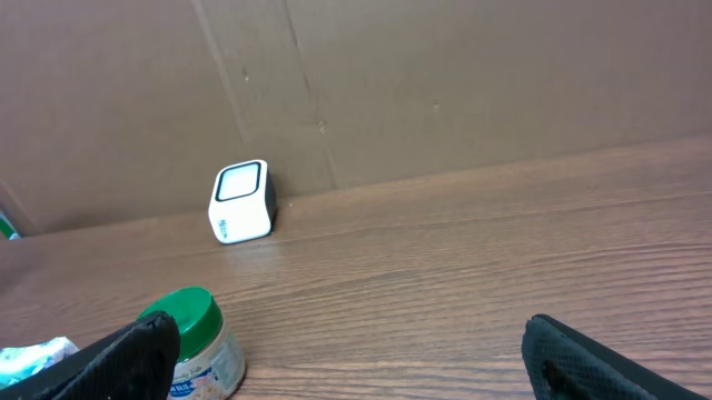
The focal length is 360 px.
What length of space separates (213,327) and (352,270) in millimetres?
180

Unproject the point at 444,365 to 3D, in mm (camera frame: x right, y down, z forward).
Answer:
(73, 132, 285)

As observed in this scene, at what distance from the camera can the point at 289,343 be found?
34.3cm

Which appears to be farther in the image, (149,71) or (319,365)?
(149,71)

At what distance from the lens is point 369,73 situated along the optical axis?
1.824 feet

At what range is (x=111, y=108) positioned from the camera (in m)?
0.657

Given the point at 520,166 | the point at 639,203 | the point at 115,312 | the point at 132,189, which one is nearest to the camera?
the point at 639,203

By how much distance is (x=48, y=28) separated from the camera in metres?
0.605

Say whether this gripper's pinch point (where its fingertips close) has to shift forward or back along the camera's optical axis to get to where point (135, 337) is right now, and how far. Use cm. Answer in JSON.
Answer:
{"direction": "back", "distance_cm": 1.8}

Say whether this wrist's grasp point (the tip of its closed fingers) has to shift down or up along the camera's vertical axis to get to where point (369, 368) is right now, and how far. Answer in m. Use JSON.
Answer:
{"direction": "down", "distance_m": 0.106}

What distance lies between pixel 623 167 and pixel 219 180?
0.596 metres

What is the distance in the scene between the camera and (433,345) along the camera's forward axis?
30.5 cm

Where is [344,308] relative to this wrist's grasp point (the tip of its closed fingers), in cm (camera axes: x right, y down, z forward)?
(-0.8, 7.8, 27.5)

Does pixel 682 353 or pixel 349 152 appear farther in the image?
pixel 349 152

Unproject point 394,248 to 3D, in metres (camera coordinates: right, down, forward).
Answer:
(0.051, 0.061, 0.446)

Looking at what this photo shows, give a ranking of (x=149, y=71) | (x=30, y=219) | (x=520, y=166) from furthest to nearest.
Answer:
1. (x=30, y=219)
2. (x=149, y=71)
3. (x=520, y=166)

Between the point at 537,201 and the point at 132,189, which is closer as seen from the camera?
the point at 537,201

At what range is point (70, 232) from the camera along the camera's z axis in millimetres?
781

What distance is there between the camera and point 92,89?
2.118 ft

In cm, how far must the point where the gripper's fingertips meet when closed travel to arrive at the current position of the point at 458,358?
23.0

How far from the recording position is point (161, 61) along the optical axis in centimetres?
59.9

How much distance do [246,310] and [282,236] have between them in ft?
0.506

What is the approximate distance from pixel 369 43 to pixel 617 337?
1.516 feet

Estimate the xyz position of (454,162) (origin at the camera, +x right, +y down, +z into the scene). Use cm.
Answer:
(16.9, -6.0, 60.1)

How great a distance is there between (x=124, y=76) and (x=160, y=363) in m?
0.690

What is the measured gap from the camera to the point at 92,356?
67 mm

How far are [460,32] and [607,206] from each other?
0.299 m
